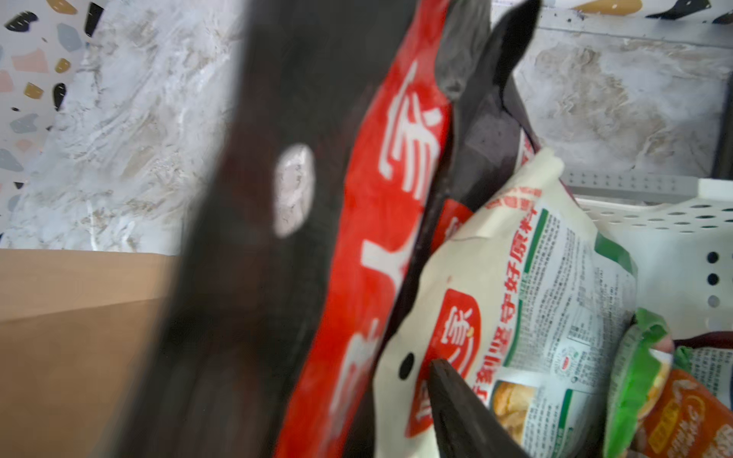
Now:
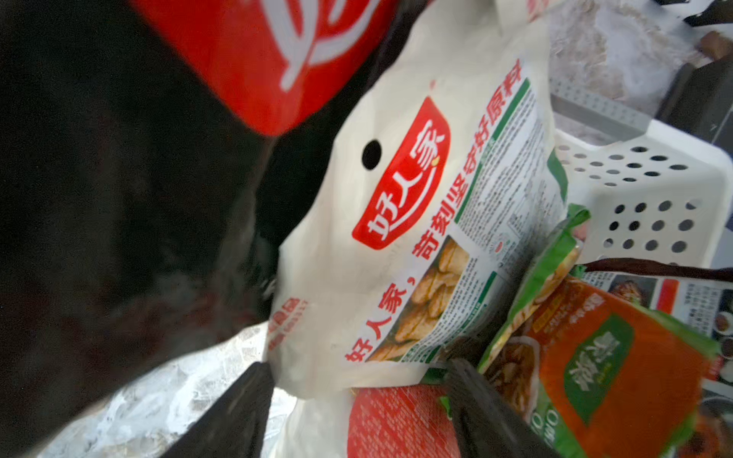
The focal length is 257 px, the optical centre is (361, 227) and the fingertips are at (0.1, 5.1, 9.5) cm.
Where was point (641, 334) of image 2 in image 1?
out of view
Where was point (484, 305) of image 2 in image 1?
[568, 429]
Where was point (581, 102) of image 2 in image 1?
[603, 184]
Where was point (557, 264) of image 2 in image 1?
[648, 386]
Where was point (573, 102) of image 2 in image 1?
[594, 186]
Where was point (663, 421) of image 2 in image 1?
out of view
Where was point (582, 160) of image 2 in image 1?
[636, 218]
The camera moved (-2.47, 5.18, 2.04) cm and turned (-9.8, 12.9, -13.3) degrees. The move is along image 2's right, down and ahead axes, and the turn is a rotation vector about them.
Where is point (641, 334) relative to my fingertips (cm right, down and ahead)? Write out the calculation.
Match in image 1: out of view, so can't triangulate
Depth by eye: about 11.0 cm
Right of the camera: about 12.1 cm
Down from the camera: about 4.3 cm
Offset = (right, down, depth) - fingertips = (12.1, 4.3, 11.0) - (0.1, 5.1, 9.5) = (12.0, -0.8, 1.5) cm
Would the fingertips close on that exact spot? no
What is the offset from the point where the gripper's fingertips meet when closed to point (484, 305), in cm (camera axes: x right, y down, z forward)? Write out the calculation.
Match in image 1: (568, 429)
Lens distortion: small
Without the rotation = (568, 429) rotated by (9.8, -12.9, 13.3) degrees = (436, 375)
Shift in y = 375 - 305 = 70 px
Pixels from centre = 375 - 227 = 148 px
Depth = (focal length * move down - pixels from centre * move ahead) / shift = (257 * 5.18 - 148 * 2.04) / 70 = (1331.26 - 301.92) / 70 = 1029.34 / 70 = 14.7 cm
Right of the camera: about 7.1 cm
Down from the camera: about 4.1 cm
Offset = (right, down, depth) - fingertips = (7.1, 4.1, 14.7) - (0.1, 5.1, 9.5) = (7.0, -1.0, 5.2) cm
Would the fingertips close on that exact spot? no
